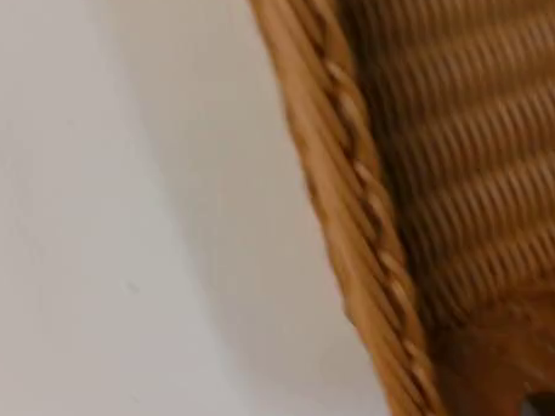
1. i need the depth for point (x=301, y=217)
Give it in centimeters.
25.7 cm
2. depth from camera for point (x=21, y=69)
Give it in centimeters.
21.7 cm
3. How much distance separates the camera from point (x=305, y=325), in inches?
10.2 in
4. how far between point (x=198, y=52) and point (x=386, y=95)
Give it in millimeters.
66 mm
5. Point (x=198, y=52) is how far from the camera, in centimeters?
24.1 cm
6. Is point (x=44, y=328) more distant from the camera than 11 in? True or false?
False
